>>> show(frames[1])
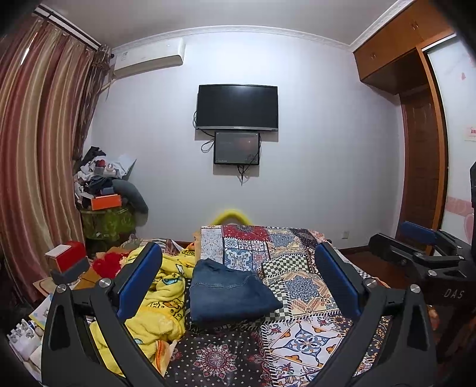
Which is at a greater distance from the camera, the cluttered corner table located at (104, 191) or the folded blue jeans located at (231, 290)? The cluttered corner table.
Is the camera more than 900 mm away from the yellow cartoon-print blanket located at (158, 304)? No.
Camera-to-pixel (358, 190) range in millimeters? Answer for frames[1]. About 1651 mm.
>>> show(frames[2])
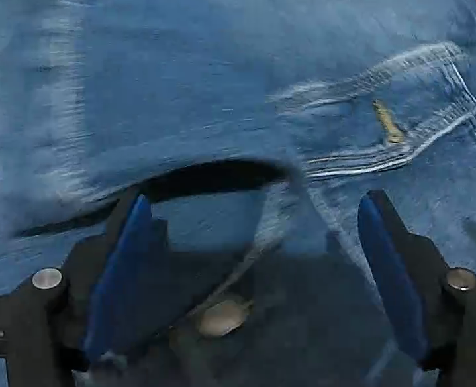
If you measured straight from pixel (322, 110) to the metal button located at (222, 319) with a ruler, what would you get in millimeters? About 117 mm.
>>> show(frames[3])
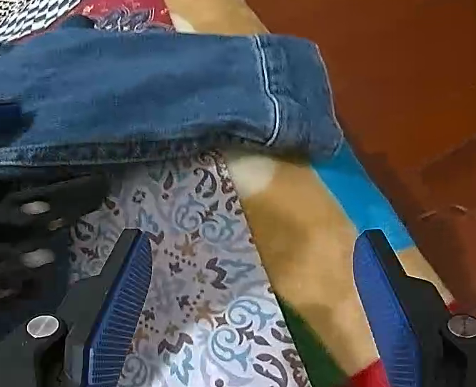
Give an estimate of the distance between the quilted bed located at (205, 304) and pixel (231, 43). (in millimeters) About 163 mm.
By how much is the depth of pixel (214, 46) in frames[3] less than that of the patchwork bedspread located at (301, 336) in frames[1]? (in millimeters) 56 mm.
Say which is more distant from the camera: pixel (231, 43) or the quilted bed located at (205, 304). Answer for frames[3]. Pixel (231, 43).
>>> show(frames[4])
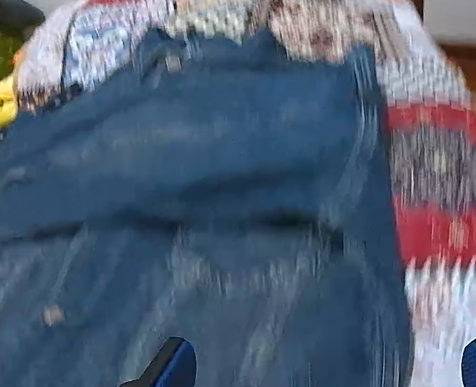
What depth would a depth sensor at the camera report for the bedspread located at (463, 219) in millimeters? About 234 mm.
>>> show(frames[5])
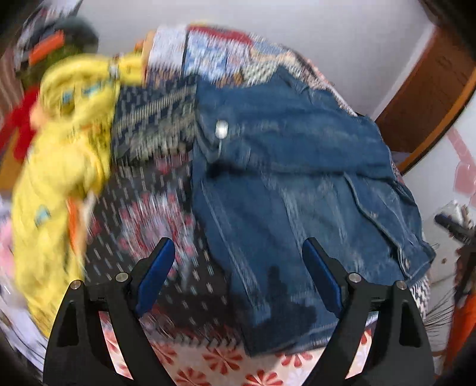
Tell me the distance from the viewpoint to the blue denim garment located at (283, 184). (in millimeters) About 222 mm.
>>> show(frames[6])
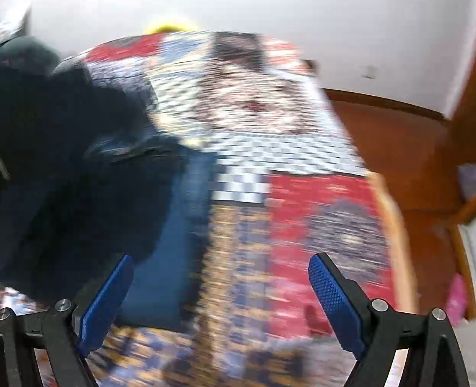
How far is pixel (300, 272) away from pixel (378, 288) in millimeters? About 92 mm.
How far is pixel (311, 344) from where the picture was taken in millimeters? About 175 mm.
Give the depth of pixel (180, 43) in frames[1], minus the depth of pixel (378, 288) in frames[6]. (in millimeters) 1090 mm.
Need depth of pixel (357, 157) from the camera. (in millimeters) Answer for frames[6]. About 350 mm.
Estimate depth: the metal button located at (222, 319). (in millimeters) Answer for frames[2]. About 153 mm.
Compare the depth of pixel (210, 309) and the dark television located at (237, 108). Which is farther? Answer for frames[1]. The dark television located at (237, 108).
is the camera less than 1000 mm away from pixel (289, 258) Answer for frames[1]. Yes.
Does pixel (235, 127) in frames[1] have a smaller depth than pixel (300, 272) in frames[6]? No.
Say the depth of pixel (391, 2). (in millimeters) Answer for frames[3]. About 954 mm.
